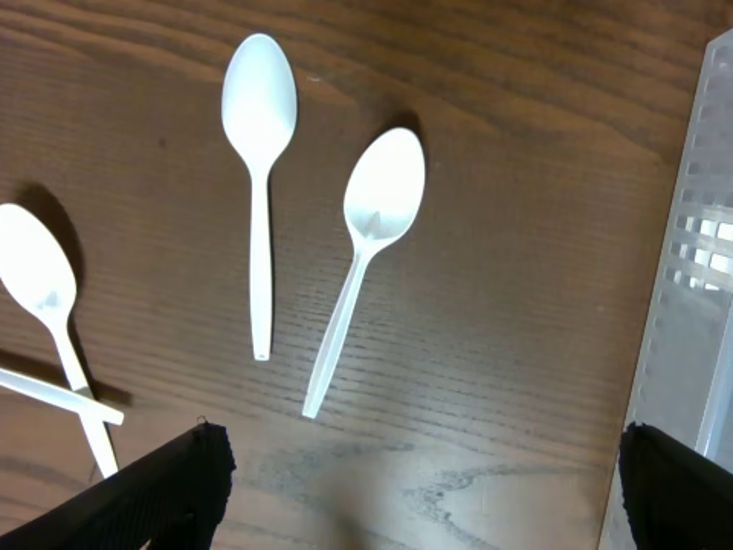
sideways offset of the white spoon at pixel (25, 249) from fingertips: 0.20m to the left.
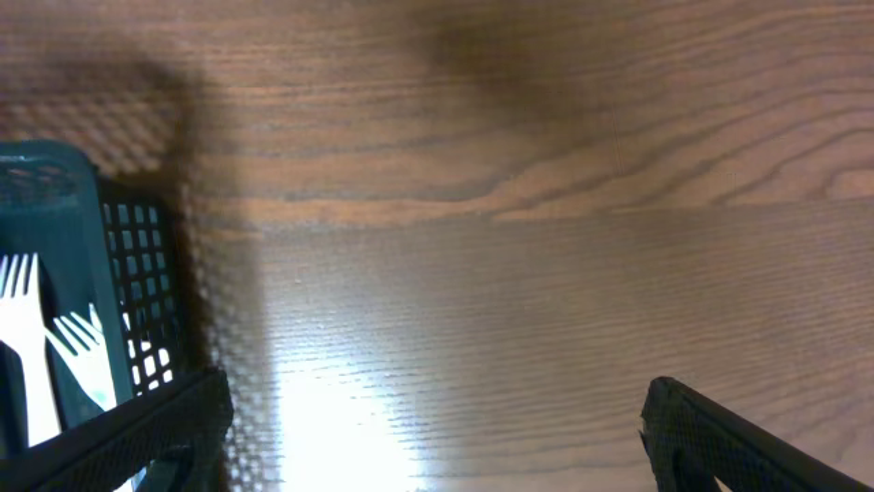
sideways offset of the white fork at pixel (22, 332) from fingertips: 0.23m to the left.
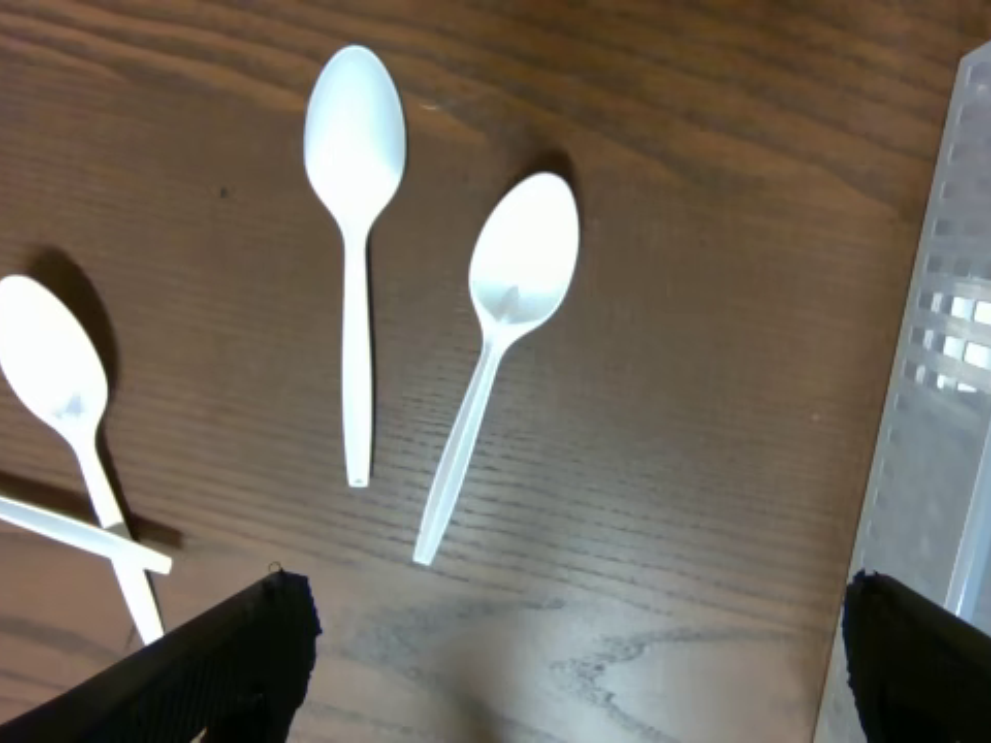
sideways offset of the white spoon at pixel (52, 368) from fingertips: 0.20m to the left.
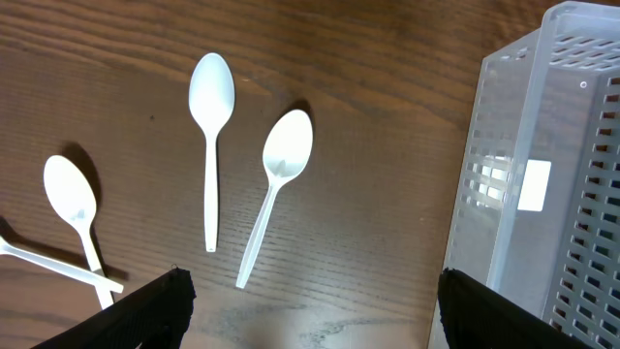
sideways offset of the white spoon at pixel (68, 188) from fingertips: 0.20m to the left.
